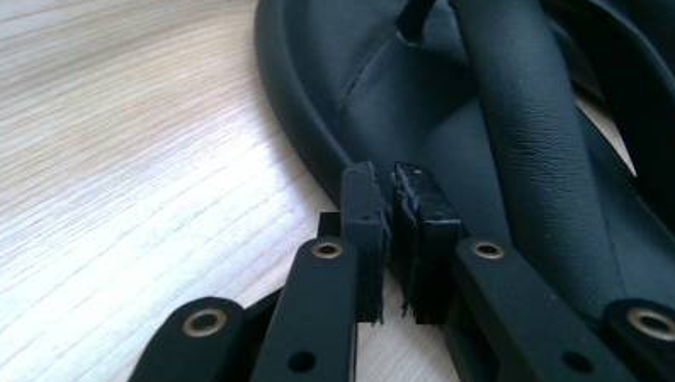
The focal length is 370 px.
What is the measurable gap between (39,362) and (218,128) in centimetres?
8.6

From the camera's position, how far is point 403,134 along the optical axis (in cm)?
13.5

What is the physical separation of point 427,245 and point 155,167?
95mm

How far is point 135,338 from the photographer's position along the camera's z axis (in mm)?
109

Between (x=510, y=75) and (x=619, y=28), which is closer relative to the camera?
(x=510, y=75)

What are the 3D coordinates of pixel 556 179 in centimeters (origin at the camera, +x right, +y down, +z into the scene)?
(5.8, -0.3, 9.5)

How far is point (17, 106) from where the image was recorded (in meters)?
0.121

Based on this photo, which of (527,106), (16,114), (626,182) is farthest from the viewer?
(626,182)

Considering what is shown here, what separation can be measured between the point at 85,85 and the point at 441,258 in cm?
13.1

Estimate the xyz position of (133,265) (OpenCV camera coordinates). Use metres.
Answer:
(-0.063, 0.023, 0.115)

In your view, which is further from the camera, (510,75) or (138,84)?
(138,84)

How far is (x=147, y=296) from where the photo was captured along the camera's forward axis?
11.3cm

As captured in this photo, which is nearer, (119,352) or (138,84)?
(119,352)

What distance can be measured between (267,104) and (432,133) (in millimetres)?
65

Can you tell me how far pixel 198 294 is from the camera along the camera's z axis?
11.6 centimetres

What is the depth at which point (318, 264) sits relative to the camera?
69mm

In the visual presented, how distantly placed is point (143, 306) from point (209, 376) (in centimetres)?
7.4

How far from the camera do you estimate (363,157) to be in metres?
0.119

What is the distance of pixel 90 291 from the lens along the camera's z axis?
0.360 ft

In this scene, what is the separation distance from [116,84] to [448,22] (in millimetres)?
138

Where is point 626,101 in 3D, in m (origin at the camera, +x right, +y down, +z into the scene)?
(0.115, -0.036, 0.143)

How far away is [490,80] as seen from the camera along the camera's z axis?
10.2cm

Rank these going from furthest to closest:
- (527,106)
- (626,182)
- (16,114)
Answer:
(626,182), (16,114), (527,106)
